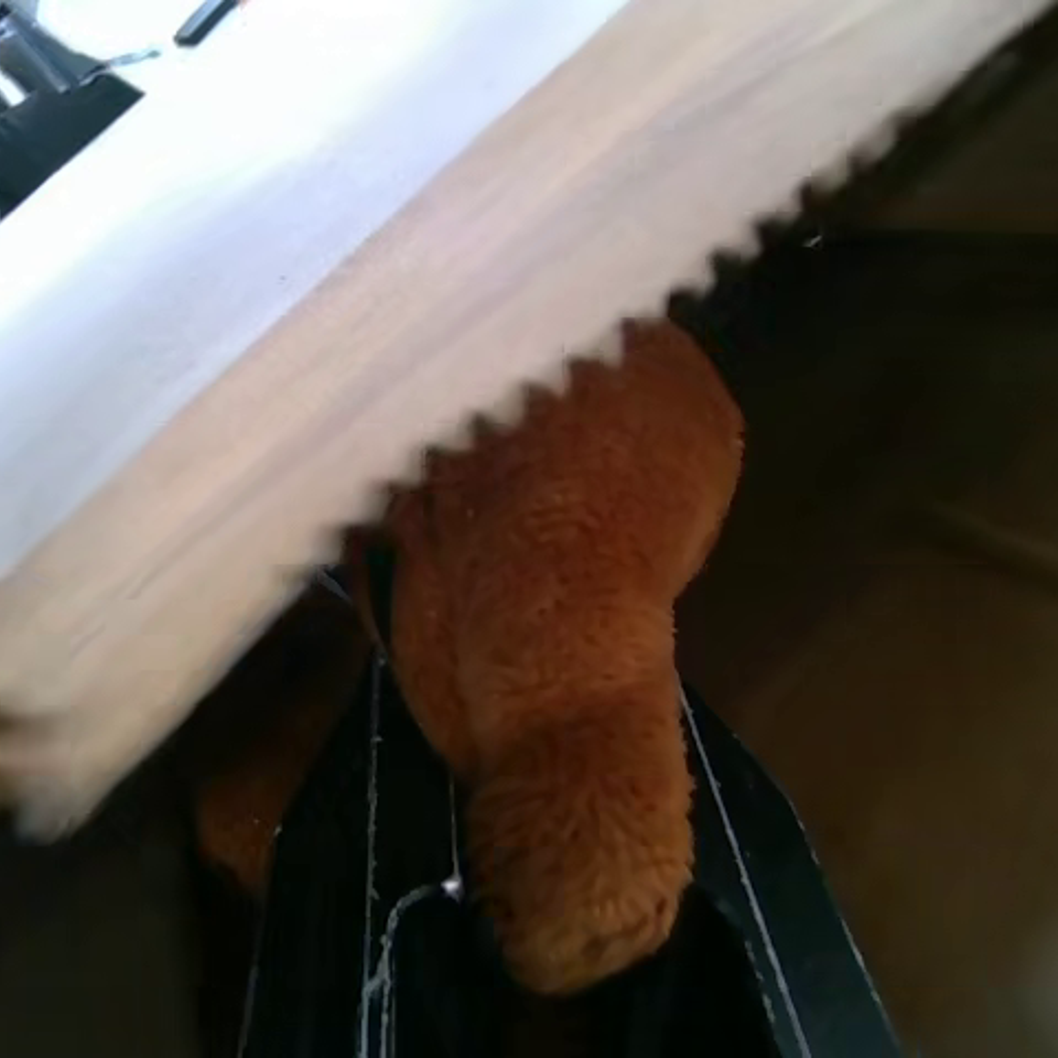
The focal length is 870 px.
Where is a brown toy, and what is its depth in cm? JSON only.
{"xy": [547, 545], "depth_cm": 6.7}
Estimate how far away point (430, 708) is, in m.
0.07
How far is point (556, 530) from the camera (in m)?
0.07
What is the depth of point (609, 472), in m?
0.07
